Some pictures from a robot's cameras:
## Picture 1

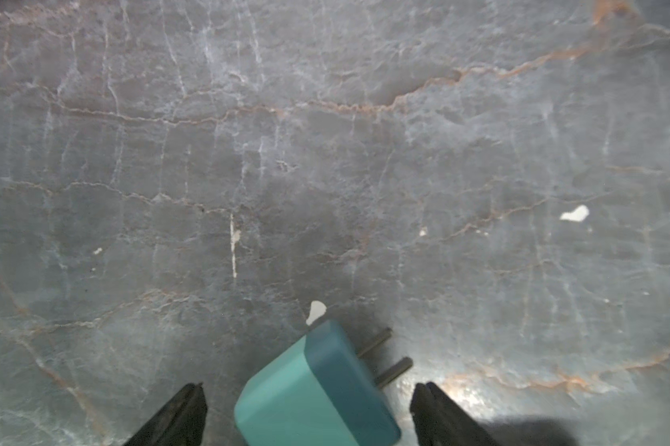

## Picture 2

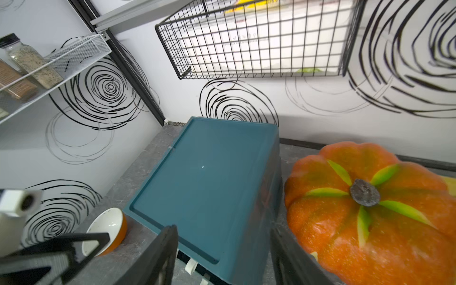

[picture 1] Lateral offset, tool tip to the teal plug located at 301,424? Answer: 2 millimetres left
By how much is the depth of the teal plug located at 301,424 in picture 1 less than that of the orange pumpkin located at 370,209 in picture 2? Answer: 138 millimetres
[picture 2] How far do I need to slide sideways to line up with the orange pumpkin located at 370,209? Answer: 212 millimetres right
